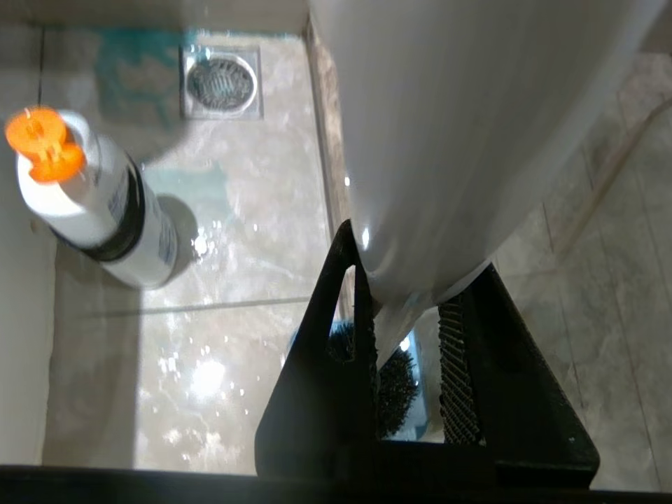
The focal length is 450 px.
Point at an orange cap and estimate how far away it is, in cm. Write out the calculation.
Location: (36, 128)
Edge pixels: (26, 157), (66, 130)
Size in the image = sqrt((66 - 26)^2 + (157 - 130)^2) = 48 px
Physical size ≈ 2.6 cm
Depth = focal length * physical size / size in the image = 450 * 2.6 / 48 = 24.4 cm
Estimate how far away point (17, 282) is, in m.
0.417
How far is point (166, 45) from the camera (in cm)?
58.0
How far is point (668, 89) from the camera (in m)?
0.732
